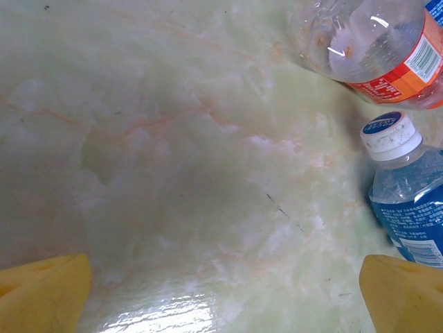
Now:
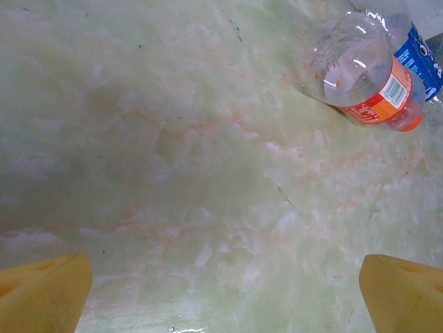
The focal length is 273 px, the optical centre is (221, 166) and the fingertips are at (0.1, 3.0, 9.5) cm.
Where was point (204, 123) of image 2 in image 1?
[158, 117]
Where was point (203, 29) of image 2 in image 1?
out of view
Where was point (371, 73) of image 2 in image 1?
[395, 35]
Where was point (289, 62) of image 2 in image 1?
[283, 25]
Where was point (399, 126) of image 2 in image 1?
[426, 104]
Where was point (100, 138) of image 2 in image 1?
out of view
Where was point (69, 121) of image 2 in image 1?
out of view
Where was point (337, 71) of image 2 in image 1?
[347, 34]
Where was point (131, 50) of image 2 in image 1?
[30, 13]
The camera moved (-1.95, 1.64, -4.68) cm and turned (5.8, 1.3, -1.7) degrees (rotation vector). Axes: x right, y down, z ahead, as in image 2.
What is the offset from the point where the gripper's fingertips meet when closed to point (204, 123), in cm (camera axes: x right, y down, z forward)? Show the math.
In image 1: (158, 117)
Lens distortion: small
Corrected for the turn = (158, 117) rotated by (-5.8, -1.3, 1.7) degrees = (153, 143)
Shift in x = 153 - 204 = -51 px
Pixels from centre = 153 - 221 = -68 px
Depth = (focal length · move right - pixels from centre · move ahead) / shift = (273 · (-1.95) - (-68) · (-4.68)) / (-51) = (-532.35 - 318.24) / (-51) = -850.59 / (-51) = 16.7 cm
Right of the camera = (x - centre x) · depth / focal length = (204 - 221) · 16.7 / 273 = -1.0 cm
Down from the camera = (y - centre y) · depth / focal length = (123 - 166) · 16.7 / 273 = -2.6 cm
Offset = (right, down, depth) - fingertips = (-1.0, -2.6, 16.7) - (0.1, 3.0, 9.5) = (-1.1, -5.6, 7.2) cm
Would the fingertips close on that exact spot? no
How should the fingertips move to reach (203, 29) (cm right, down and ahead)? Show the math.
In image 1: out of view, so can't triangulate
Depth ≈ 17.6 cm
Right of the camera = (x - centre x) · depth / focal length = (203 - 221) · 17.6 / 273 = -1.2 cm
Down from the camera = (y - centre y) · depth / focal length = (29 - 166) · 17.6 / 273 = -8.8 cm
Offset = (right, down, depth) - fingertips = (-1.2, -8.8, 17.6) - (0.1, 3.0, 9.5) = (-1.3, -11.8, 8.1) cm
Would the fingertips close on that exact spot? no
